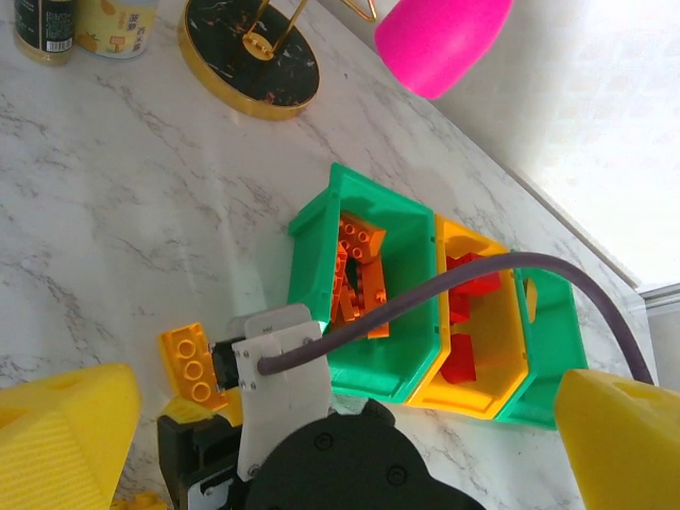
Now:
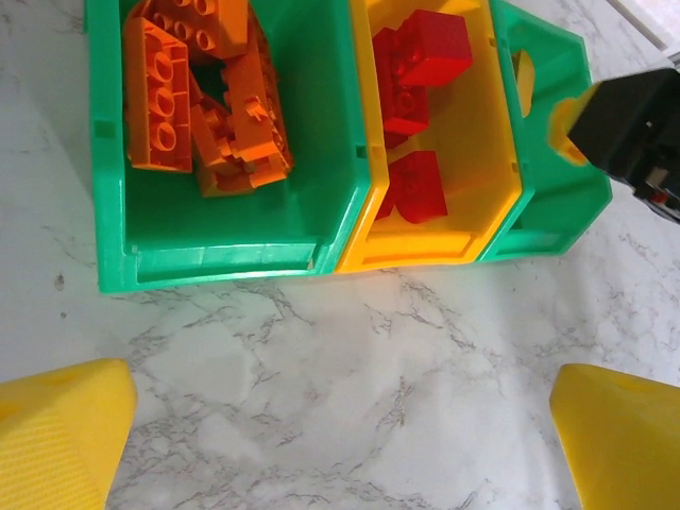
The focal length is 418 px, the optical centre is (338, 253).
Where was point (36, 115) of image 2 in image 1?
[256, 274]
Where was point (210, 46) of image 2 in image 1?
[360, 256]
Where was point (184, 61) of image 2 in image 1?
[344, 261]
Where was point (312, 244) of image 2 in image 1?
[396, 380]
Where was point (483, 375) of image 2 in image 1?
out of view
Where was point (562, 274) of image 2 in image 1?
[558, 450]
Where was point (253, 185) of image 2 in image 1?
[369, 337]
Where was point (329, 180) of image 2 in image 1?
[413, 342]
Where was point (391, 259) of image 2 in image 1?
[439, 403]
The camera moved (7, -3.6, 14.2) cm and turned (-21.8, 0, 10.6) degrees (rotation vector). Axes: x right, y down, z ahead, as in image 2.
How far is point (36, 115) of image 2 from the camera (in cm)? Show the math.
Same point in image 1: (256, 274)
Lens distortion: small
With the camera's turn undone = (256, 274) rotated by (21.8, 0, -10.6) degrees = (242, 127)
Parallax in x = 242 - 36 = 206 px
Pixels from centre = 242 - 338 = -96 px
Depth = (focal length * move right - pixels from centre * move ahead) / parallax = (418 * 7 - (-96) * 14.2) / 206 = (2926 - (-1363.2)) / 206 = 4289.2 / 206 = 20.8 cm
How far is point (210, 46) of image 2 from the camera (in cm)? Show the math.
Same point in image 1: (360, 256)
Lens distortion: small
With the camera's turn undone = (360, 256) rotated by (21.8, 0, -10.6) degrees = (346, 86)
Parallax in x = 346 - 210 = 136 px
Pixels from centre = 346 - 338 = 8 px
Depth = (focal length * move right - pixels from centre * move ahead) / parallax = (418 * 7 - 8 * 14.2) / 136 = (2926 - 113.6) / 136 = 2812.4 / 136 = 20.7 cm
